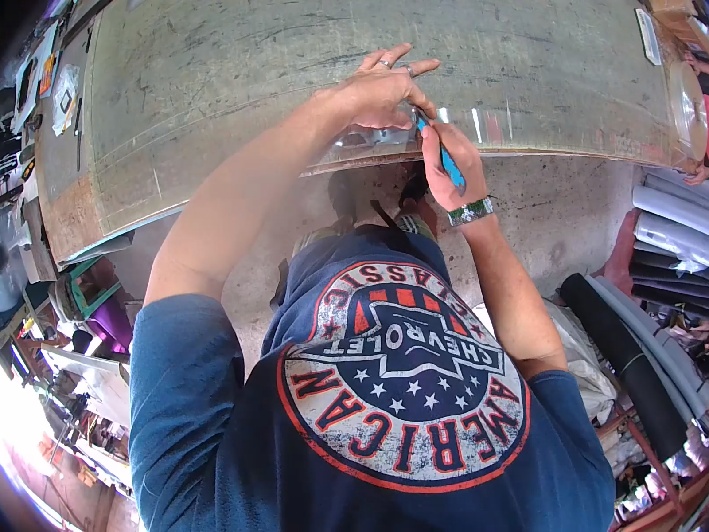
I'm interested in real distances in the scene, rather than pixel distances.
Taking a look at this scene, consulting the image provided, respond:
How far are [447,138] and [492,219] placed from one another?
0.12 m

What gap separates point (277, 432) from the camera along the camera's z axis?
15.7 centimetres

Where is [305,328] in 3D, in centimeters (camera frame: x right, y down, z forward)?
(-5.7, 7.2, 31.0)

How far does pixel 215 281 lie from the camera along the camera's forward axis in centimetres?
22.8

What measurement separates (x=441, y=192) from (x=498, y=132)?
17.7cm

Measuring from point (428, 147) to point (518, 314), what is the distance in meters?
0.24

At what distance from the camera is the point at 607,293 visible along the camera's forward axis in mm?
1315

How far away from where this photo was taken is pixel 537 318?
284 mm

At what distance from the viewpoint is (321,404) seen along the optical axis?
0.597 ft

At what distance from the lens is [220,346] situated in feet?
0.64

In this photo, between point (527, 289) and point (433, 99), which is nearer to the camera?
point (527, 289)

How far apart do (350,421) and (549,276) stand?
1773 millimetres

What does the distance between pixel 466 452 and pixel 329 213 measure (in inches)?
45.04

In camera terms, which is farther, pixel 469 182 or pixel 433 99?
pixel 433 99

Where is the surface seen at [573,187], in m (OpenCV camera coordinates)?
(1.268, -0.458, 1.159)

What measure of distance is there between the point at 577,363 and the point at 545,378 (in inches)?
40.23

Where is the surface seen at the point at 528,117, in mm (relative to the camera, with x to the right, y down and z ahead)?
(287, -252, 338)

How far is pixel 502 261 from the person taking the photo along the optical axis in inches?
11.86

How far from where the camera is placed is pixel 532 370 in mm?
273

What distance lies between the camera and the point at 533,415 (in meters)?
0.18
